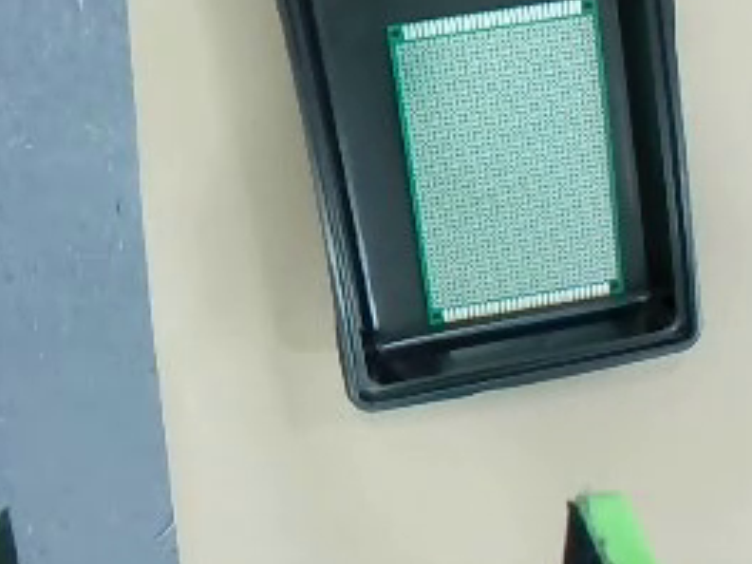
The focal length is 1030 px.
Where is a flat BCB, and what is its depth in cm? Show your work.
Pixel: (517, 160)
Endpoints: (490, 12), (532, 308)
Apparent size = √((532 − 490)² + (308 − 12)²) = 299 px
True size ≈ 11.9 cm
Distance from the camera = focal length × true size ÷ apparent size = 1030 × 11.9 ÷ 299 = 41.0 cm
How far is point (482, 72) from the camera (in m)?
0.377
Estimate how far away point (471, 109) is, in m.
0.381
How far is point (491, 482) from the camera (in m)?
0.427
